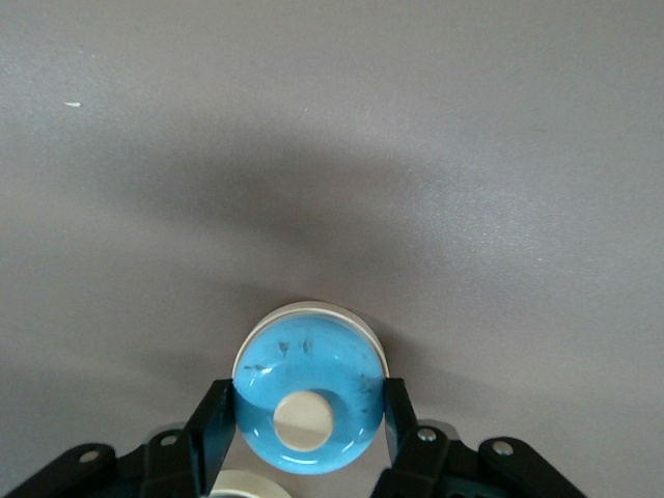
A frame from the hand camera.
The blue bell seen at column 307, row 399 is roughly 5 cm across.
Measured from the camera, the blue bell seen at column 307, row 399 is 13 cm away.
